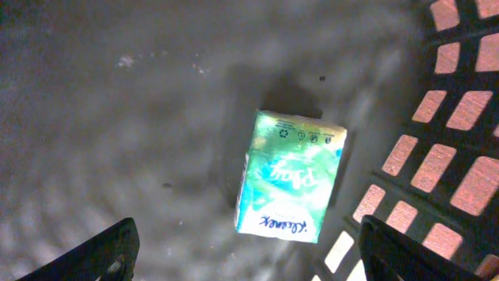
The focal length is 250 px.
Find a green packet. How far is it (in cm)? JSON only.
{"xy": [293, 155], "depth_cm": 14.1}
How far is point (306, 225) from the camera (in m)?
0.150
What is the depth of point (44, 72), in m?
0.144
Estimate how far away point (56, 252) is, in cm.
16.7
